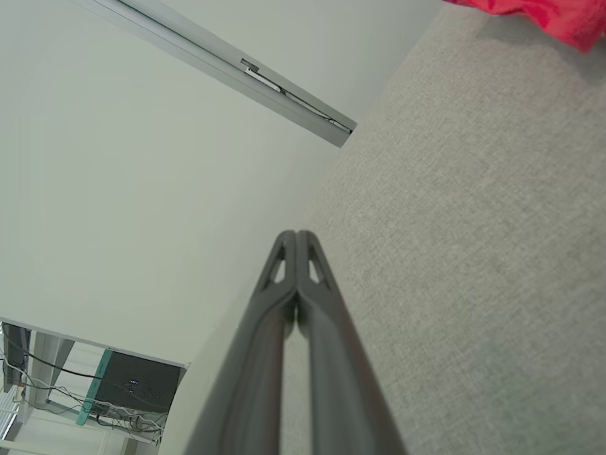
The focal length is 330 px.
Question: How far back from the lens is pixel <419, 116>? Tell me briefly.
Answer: Estimated at 0.261 metres.

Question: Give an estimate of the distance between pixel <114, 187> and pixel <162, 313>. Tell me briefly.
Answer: About 0.464 metres.

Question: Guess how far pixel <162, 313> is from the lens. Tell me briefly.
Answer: 1.036 metres from the camera.

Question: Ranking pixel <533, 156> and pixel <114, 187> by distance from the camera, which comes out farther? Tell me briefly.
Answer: Farther: pixel <114, 187>

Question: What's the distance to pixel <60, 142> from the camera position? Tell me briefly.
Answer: Roughly 0.678 metres from the viewpoint.

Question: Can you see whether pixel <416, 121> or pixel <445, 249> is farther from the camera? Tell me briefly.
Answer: That's pixel <416, 121>.

